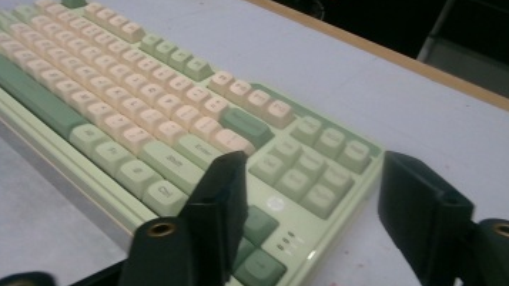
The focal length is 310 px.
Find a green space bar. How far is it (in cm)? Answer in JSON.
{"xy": [46, 106], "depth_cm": 20.5}
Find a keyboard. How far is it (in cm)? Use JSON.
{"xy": [126, 108], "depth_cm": 21.4}
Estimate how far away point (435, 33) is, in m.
1.478
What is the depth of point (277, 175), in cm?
19.3
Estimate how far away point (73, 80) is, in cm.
23.5
